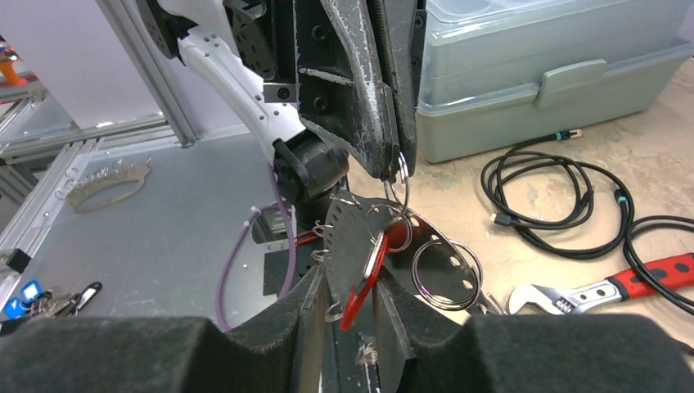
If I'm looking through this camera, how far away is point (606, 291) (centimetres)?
39.0 centimetres.
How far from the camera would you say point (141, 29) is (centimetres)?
55.5 centimetres.
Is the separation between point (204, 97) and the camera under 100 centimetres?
Yes.
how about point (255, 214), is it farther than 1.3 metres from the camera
No.
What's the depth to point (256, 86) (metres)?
0.431 metres.
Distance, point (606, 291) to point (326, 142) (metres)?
0.356 metres.
